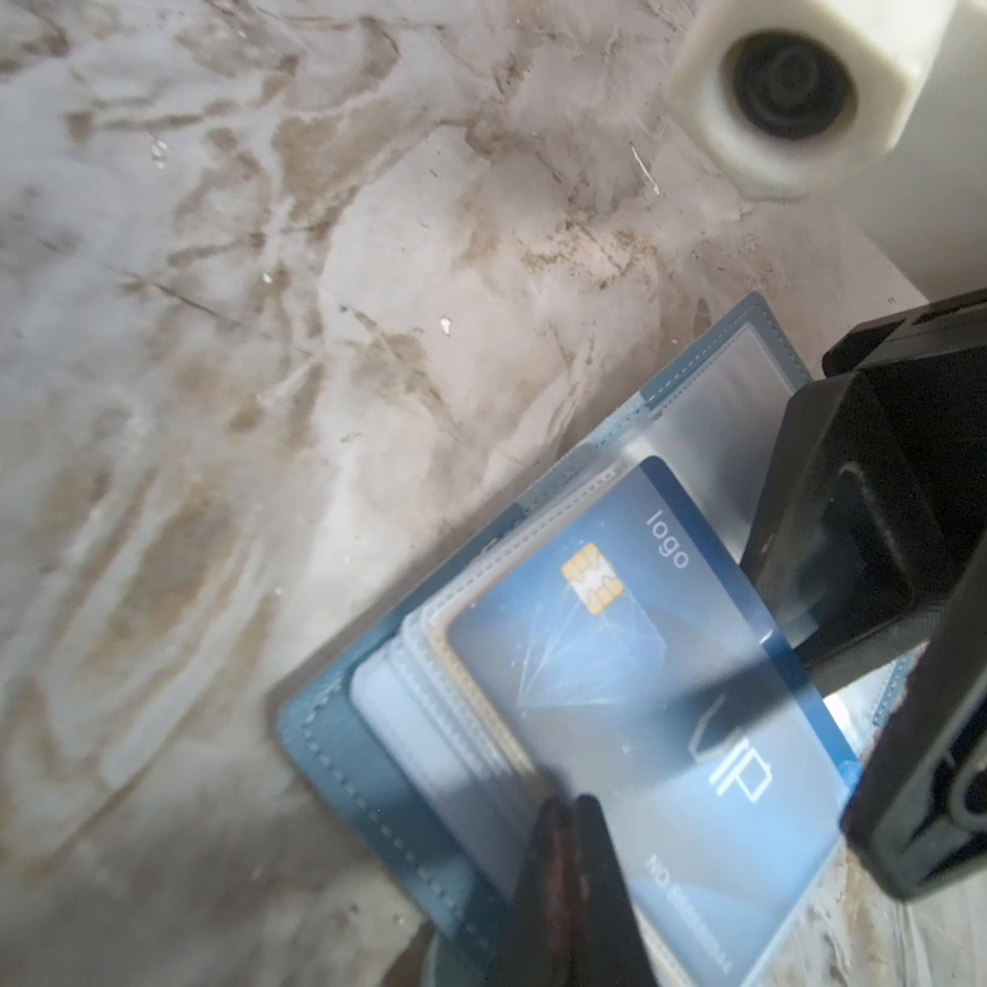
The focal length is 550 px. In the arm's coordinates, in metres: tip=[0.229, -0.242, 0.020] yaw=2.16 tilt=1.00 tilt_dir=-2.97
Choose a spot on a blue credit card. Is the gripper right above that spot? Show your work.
Blue credit card: pixel (641, 684)
Going straight down, the gripper lands at: (538, 823)
Error right in the picture ≈ 0.010 m
Error up in the picture ≈ 0.022 m
Picture right, in the arm's axes = (cos(yaw), sin(yaw)) = (cos(2.16), sin(2.16)) = (-0.556, 0.831)
Picture up, in the arm's axes = (-sin(yaw), cos(yaw)) = (-0.831, -0.556)
Move = error right · picture right + error up · picture up = 0.010 · (-0.556, 0.831) + 0.022 · (-0.831, -0.556) = (-0.024, -0.004) m
Goal = tip + move = (0.229, -0.242) + (-0.024, -0.004) = (0.205, -0.246) m
Distance to move = √((-0.024)² + (-0.004)²) = 0.024 m
Lined up (within 0.02 m)? 0.024 ≥ 0.02, so no
